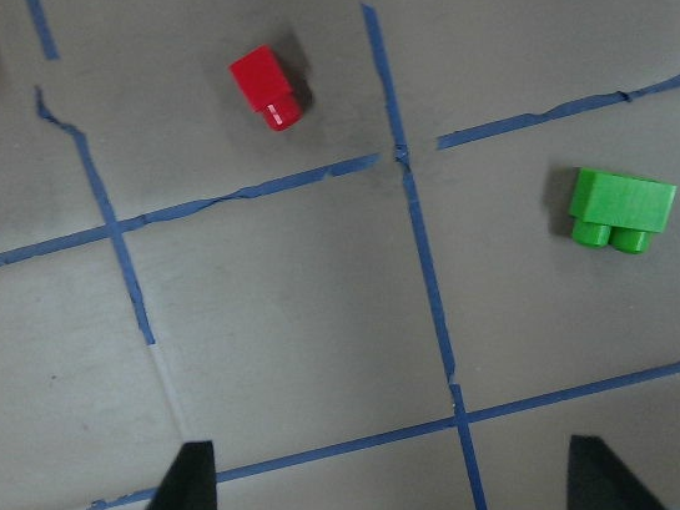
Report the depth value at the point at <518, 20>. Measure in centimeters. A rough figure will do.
43
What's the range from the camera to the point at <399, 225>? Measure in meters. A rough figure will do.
0.47
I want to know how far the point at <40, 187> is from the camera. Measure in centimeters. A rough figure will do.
46
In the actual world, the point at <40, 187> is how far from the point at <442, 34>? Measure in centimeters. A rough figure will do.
33
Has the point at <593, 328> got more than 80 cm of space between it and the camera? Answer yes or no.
No.
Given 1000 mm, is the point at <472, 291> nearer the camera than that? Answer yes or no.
Yes.
